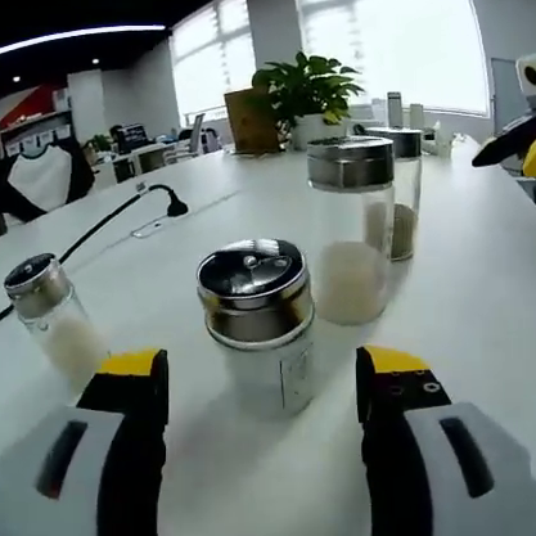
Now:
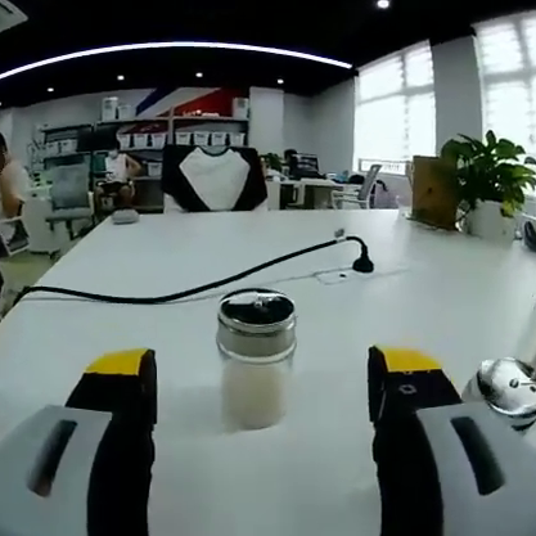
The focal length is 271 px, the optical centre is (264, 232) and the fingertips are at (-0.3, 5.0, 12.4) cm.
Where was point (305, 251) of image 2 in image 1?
[112, 215]
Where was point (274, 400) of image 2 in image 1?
[88, 351]
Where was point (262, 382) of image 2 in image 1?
[63, 335]
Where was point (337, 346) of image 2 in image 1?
[153, 289]
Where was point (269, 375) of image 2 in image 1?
[63, 327]
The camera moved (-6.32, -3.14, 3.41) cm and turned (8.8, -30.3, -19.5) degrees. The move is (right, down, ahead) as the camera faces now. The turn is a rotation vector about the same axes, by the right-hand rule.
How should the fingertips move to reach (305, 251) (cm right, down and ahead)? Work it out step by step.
Same point in image 1: (112, 215)
Lens distortion: too large to triangulate
Depth by eye ~ 38.6 cm
Right of the camera = (x - centre x) * depth / focal length = (305 - 264) * 38.6 / 271 = 5.8 cm
Down from the camera = (y - centre y) * depth / focal length = (251 - 232) * 38.6 / 271 = 2.7 cm
Offset = (right, down, depth) - fingertips = (5.8, 2.7, 38.6) - (-0.3, 5.0, 12.4) = (6.1, -2.3, 26.2) cm
Between the fingers? no
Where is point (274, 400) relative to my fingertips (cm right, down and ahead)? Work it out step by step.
Same point in image 1: (88, 351)
Lens distortion: too large to triangulate
Depth by eye ~ 14.2 cm
Right of the camera ~ 0.6 cm
Down from the camera ~ 10.3 cm
Offset = (right, down, depth) - fingertips = (0.6, 10.3, 14.2) - (-0.3, 5.0, 12.4) = (0.9, 5.3, 1.8) cm
Between the fingers? no
